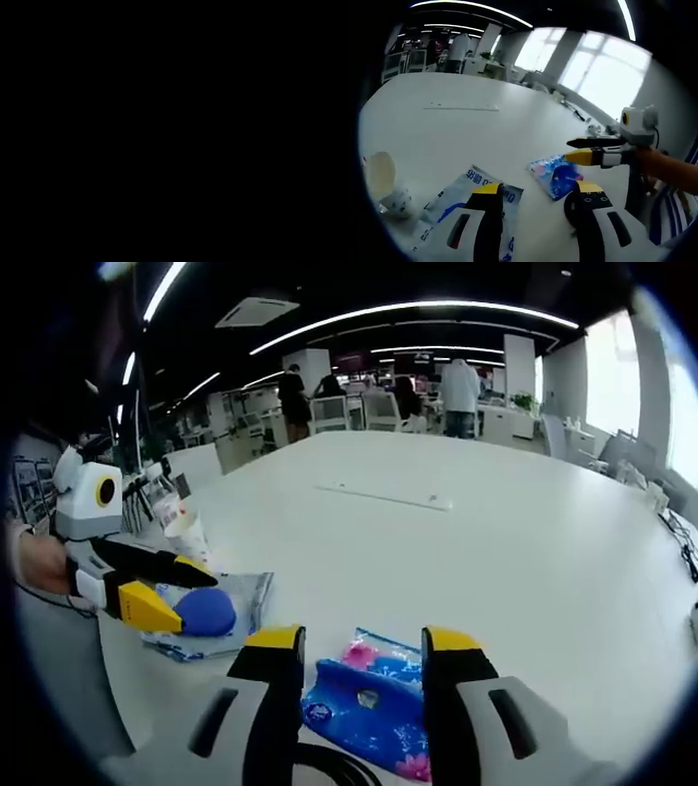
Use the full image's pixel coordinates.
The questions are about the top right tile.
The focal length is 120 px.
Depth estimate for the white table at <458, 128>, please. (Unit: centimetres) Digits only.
25.2
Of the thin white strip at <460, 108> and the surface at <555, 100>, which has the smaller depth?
thin white strip at <460, 108>
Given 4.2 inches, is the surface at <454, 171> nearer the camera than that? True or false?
False
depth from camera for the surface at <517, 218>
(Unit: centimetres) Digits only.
15.0
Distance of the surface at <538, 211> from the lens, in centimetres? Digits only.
17.6
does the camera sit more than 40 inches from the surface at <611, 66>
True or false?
True
